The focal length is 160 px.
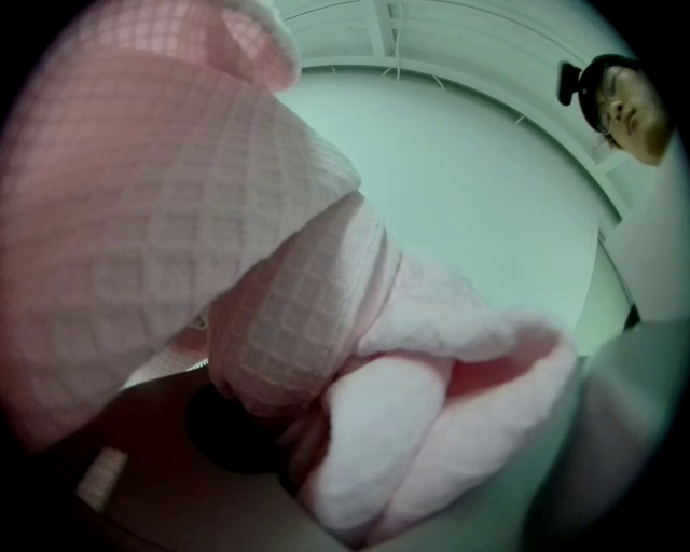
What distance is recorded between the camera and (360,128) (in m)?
0.879

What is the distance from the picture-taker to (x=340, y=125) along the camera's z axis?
0.931 metres

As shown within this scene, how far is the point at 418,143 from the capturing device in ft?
2.421

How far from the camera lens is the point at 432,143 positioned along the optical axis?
0.701 metres

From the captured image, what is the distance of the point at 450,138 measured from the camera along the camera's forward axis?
0.671 meters

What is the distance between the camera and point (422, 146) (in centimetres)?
72.6
